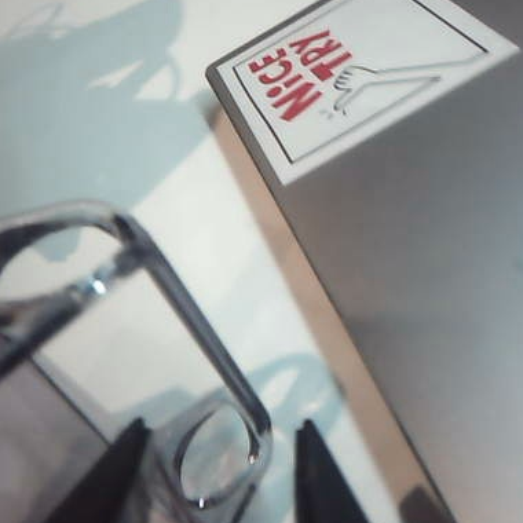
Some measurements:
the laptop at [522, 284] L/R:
right
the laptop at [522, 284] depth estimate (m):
0.153
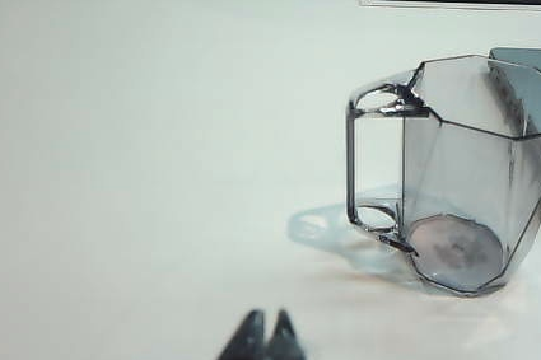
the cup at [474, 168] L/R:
right
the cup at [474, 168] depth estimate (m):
0.256
